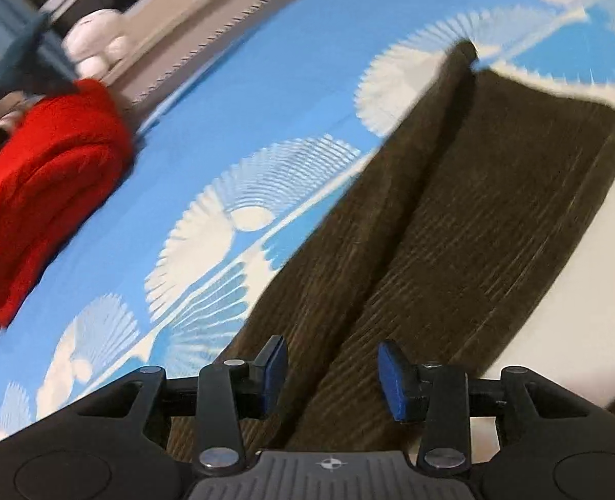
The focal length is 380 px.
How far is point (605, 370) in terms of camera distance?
15.1 centimetres

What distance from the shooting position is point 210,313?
342 mm

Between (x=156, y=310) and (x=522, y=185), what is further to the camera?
(x=156, y=310)

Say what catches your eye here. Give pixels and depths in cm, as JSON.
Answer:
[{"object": "brown corduroy pants", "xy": [444, 231], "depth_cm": 24.1}, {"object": "blue-and-white bedsheet", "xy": [284, 82], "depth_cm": 53.8}]

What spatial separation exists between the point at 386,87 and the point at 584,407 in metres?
0.397

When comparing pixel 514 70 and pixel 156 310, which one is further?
pixel 156 310

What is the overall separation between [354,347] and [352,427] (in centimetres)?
5.1

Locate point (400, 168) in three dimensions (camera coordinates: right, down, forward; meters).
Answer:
(0.070, -0.062, 0.281)

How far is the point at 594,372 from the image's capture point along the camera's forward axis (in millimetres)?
155

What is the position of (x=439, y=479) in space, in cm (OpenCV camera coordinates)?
(2.0, 3.6, 5.0)

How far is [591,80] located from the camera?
0.815 ft

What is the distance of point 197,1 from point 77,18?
1.094 metres

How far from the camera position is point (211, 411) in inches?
2.89

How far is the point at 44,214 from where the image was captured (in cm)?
65.0

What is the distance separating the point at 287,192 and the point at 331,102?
0.141m

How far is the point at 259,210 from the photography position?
1.271 feet

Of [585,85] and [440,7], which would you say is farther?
[440,7]

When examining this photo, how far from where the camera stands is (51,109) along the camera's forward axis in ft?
2.184
